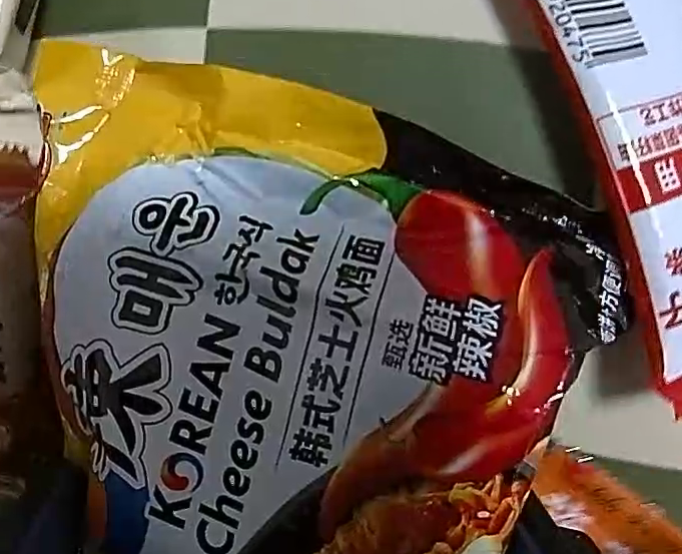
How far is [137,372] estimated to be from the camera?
0.080m

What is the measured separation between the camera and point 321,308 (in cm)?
7.8

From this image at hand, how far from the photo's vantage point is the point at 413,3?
110mm

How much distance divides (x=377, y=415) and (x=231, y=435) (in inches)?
0.77

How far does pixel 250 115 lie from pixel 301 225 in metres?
0.018

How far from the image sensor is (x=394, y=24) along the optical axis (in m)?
0.110

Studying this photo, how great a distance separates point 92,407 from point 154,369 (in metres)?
0.012

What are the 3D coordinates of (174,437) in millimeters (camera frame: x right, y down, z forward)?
(-22, 22, 80)

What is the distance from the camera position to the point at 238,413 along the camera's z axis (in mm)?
79

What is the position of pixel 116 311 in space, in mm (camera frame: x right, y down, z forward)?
(-31, 5, 80)

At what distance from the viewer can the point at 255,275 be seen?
0.079m

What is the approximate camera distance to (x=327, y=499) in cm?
7.7

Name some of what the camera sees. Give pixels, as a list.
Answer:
- long red-and-white packet [652,24]
- orange packet [647,541]

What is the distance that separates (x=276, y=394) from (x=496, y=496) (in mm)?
32

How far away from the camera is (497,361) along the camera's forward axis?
74 millimetres
